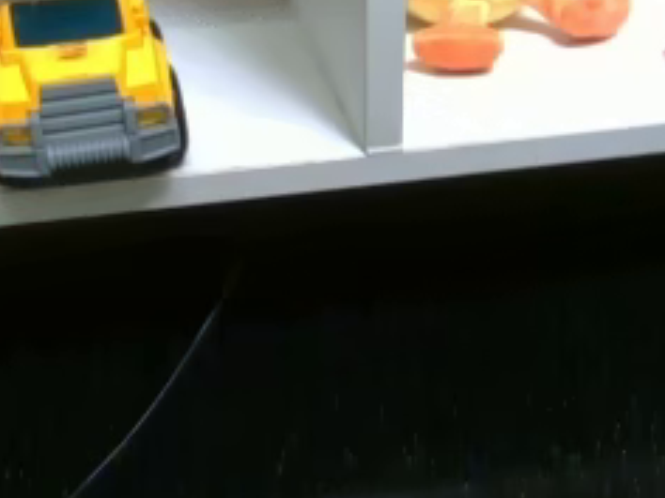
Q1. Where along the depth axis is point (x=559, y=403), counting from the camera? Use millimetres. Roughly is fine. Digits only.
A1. 345

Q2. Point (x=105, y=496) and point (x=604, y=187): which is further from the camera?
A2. point (x=604, y=187)

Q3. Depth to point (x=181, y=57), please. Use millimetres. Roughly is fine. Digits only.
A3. 377

